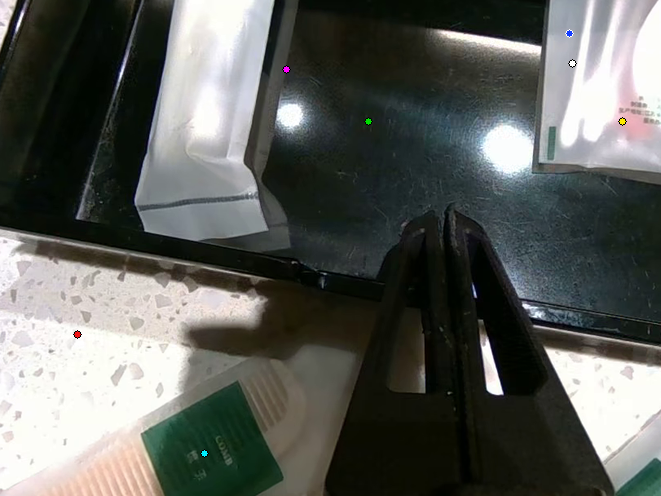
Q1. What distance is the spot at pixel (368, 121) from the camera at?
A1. 16.8 cm

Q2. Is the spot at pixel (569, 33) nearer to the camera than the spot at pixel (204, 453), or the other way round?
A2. the spot at pixel (204, 453)

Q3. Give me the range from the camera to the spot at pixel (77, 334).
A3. 15.5 cm

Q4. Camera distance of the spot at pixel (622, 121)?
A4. 15.7 cm

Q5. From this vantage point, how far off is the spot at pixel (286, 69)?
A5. 17.5 cm

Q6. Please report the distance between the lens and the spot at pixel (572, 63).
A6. 16.5 cm

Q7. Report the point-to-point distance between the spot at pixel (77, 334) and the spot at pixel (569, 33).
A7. 17.5 cm

